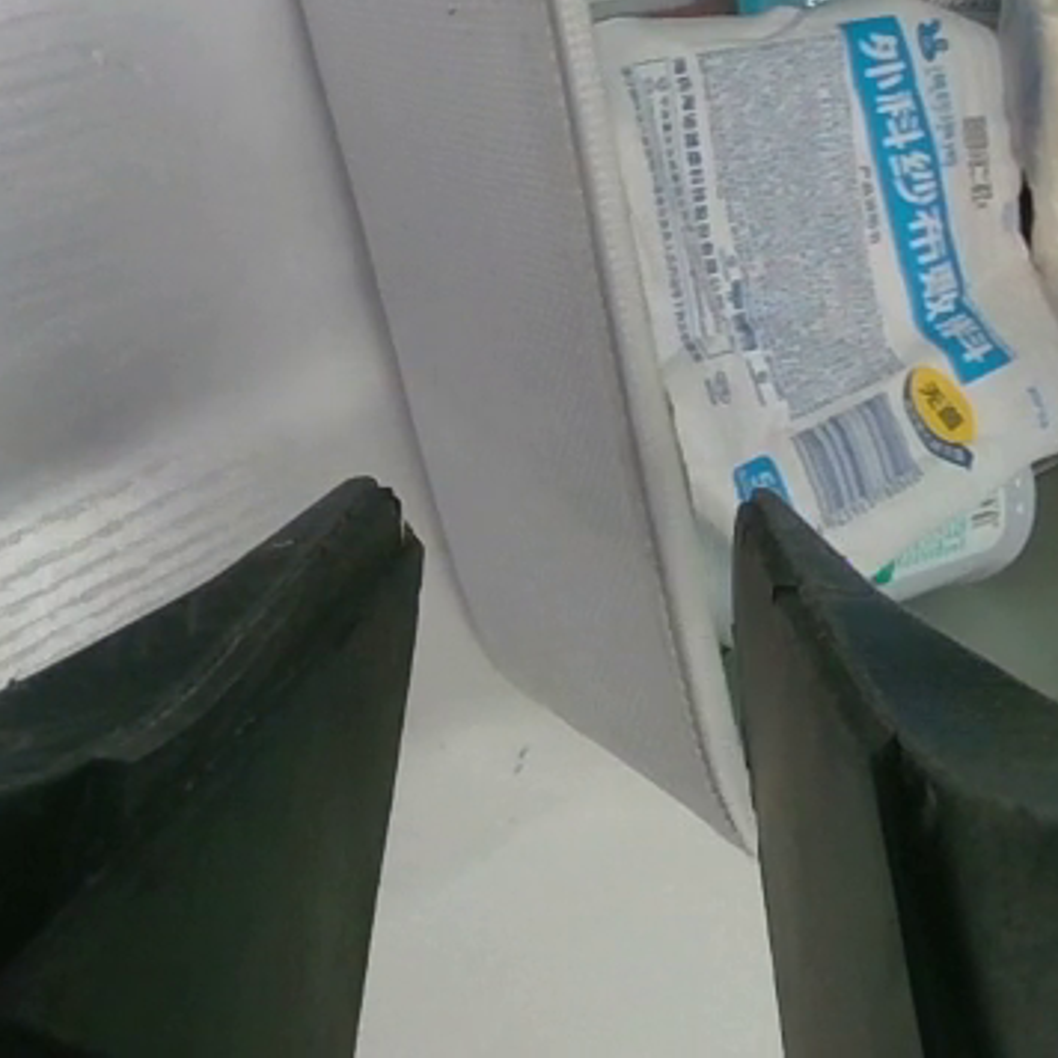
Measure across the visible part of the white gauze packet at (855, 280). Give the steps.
Actual span ≈ 9.3 cm
Opposite edges: (785, 10), (923, 539)
Span in the image = √((923 − 785)² + (539 − 10)²) = 547 px
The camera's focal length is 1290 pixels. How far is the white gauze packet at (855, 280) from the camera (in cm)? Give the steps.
Depth = focal length × actual span ÷ span in the image = 1290 × 9.3 ÷ 547 = 21.9 cm
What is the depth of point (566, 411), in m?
0.18
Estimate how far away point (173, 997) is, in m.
0.07
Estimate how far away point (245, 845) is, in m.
0.08
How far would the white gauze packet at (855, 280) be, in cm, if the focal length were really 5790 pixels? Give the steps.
Depth = focal length × actual span ÷ span in the image = 5790 × 9.3 ÷ 547 = 98.4 cm
